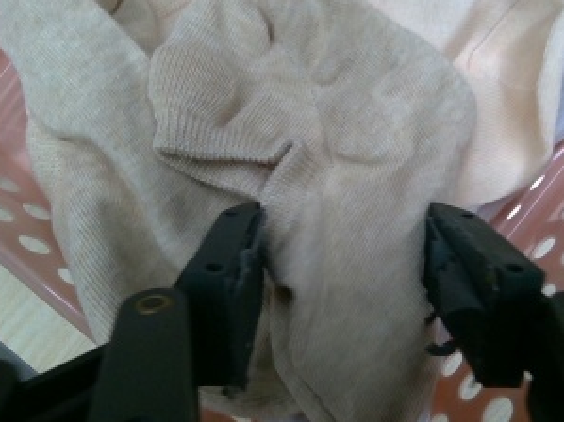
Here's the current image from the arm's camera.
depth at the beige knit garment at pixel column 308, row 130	97 mm
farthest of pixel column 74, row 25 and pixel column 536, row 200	pixel column 536, row 200
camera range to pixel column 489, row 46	120 mm
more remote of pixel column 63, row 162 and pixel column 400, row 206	pixel column 63, row 162
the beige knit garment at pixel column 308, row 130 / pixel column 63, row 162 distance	67 mm
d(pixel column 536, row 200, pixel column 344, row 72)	84 mm
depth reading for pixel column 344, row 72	100 mm
